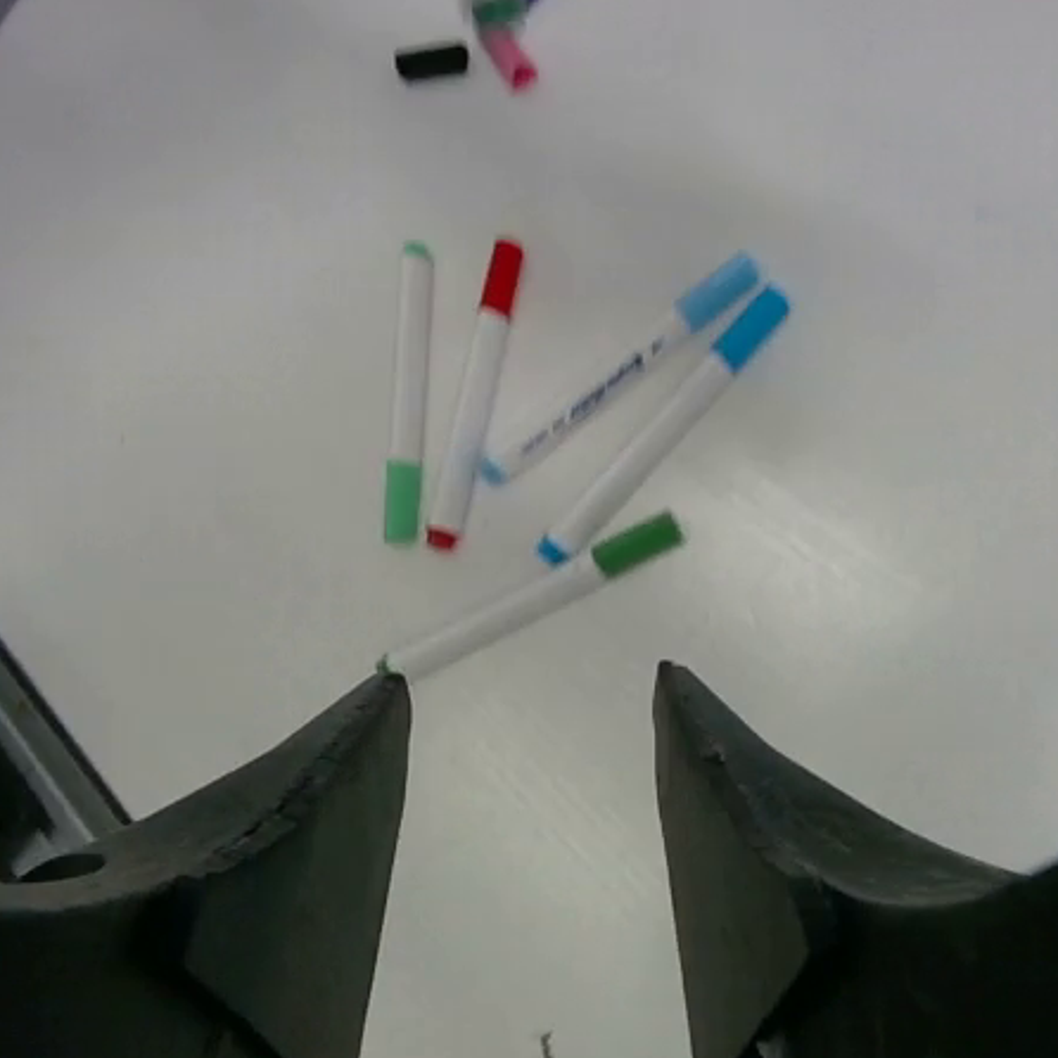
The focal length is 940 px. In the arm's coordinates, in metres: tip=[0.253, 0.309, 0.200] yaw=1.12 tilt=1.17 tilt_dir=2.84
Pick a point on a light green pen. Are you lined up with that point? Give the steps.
Light green pen: at (411, 342)
Spot straight below the gripper: (732, 757)
Gap right in the picture ≈ -0.113 m
Gap up in the picture ≈ 0.164 m
Picture right, in the arm's axes = (cos(yaw), sin(yaw)) = (cos(1.12), sin(1.12)) = (0.436, 0.900)
Picture up, in the arm's axes = (-sin(yaw), cos(yaw)) = (-0.900, 0.436)
Move = gap right × picture right + gap up × picture up = -0.113 × (0.436, 0.900) + 0.164 × (-0.900, 0.436) = (-0.197, -0.030) m
New position = tip + move = (0.253, 0.309) + (-0.197, -0.030) = (0.056, 0.279) m
Length of the move = √((-0.197)² + (-0.030)²) = 0.199 m
Lined up (within 0.02 m)? 0.199 ≥ 0.02, so no
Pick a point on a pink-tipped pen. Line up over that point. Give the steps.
Pink-tipped pen: at (501, 46)
Spot straight below the gripper: (732, 757)
Gap right in the picture ≈ -0.071 m
Gap up in the picture ≈ 0.288 m
Picture right, in the arm's axes = (cos(yaw), sin(yaw)) = (cos(1.12), sin(1.12)) = (0.436, 0.900)
Picture up, in the arm's axes = (-sin(yaw), cos(yaw)) = (-0.900, 0.436)
Move = gap right × picture right + gap up × picture up = -0.071 × (0.436, 0.900) + 0.288 × (-0.900, 0.436) = (-0.290, 0.062) m
New position = tip + move = (0.253, 0.309) + (-0.290, 0.062) = (-0.037, 0.371) m
Length of the move = √((-0.290)² + 0.062²) = 0.297 m
Lined up before the move (within 0.02 m)? 0.297 ≥ 0.02, so no
